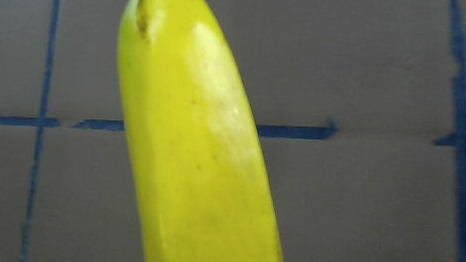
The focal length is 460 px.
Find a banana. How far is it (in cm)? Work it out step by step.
Location: (206, 208)
Edge pixels: (132, 159), (258, 141)
Apparent span = √((258 - 132)² + (159 - 141)²) = 127 px
Actual span ≈ 3.4 cm
Distance = focal length × actual span / apparent span = 460 × 3.4 / 127 = 12.3 cm
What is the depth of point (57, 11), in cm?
53.6
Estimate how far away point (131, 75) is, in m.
0.13
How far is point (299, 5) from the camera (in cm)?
40.2
